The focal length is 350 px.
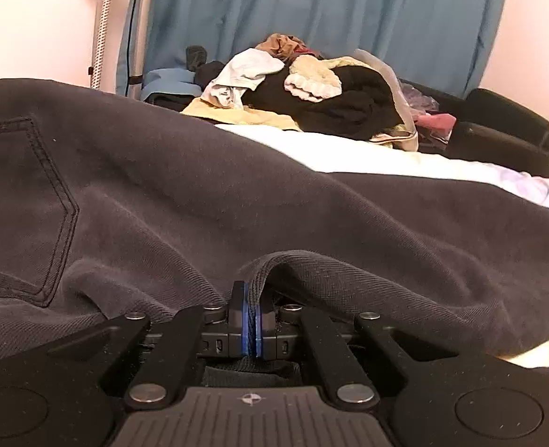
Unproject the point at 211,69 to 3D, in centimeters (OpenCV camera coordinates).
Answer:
(-22.4, -55.8, 118.6)

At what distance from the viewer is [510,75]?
4.609 feet

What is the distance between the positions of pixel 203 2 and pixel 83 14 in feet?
1.580

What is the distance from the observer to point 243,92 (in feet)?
3.242

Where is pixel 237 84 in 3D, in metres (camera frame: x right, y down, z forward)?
(-0.106, -0.409, 0.987)

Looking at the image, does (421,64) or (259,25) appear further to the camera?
(421,64)

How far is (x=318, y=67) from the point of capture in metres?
1.032

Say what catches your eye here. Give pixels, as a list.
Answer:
- black sofa (505,131)

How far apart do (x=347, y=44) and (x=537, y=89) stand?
38.37 inches

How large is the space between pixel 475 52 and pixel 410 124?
90.7 centimetres

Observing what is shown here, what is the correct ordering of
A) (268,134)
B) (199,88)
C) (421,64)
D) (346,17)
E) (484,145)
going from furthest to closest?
(421,64)
(346,17)
(199,88)
(484,145)
(268,134)

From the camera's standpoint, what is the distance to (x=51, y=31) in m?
1.039

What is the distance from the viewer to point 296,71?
3.307 ft

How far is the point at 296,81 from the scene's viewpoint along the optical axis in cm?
98.9

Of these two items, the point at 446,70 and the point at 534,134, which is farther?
the point at 446,70

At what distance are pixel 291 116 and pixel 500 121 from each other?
1117 mm

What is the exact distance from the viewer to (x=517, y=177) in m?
0.577

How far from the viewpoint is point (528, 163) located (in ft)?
3.374
